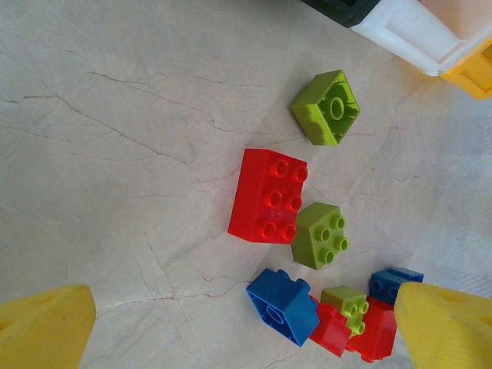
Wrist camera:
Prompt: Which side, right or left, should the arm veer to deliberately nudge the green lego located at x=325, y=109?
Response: right

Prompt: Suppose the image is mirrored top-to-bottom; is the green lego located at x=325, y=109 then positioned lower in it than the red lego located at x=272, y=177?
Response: yes

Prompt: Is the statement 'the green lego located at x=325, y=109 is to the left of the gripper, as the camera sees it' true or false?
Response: false

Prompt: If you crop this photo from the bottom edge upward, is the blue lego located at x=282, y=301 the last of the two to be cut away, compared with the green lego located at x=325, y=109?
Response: no

